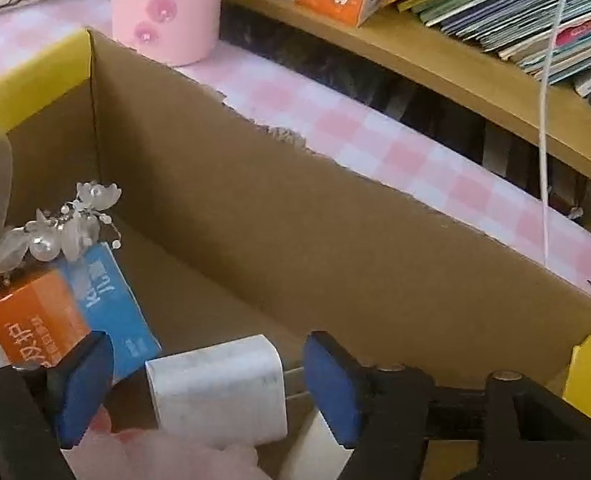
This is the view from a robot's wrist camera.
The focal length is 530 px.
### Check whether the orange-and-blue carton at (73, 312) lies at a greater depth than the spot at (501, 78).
No

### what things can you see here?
cardboard box, white block with prongs, orange and blue carton, pearly beaded piece, something pink, pink cup, checked cloth, books on a shelf, gripper fingers

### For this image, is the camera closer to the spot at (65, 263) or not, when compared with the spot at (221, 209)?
Yes

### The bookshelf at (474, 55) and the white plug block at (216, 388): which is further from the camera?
bookshelf

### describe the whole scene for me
an open cardboard box with a ragged top edge sits by a pink and white checked cloth, with a wooden shelf of books or magazines behind it. inside the box are a white block with two metal prongs, an orange and blue carton, a pearly beaded piece and something soft-looking and pink. dark gripper fingers with blue tips are on either side of the white block.

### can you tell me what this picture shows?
it shows a gripper with blue-tipped fingers reaching into an open cardboard box that holds a white block and a few other small things.

